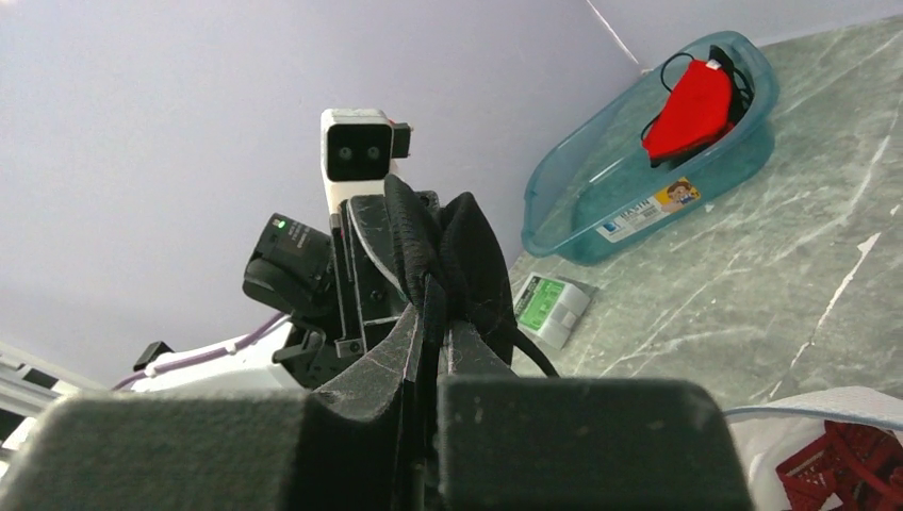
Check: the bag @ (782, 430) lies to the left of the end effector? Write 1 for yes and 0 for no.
0
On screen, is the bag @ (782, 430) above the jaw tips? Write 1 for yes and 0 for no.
0.
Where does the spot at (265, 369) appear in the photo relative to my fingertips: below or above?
Below.
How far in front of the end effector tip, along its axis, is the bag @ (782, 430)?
1.4 inches.
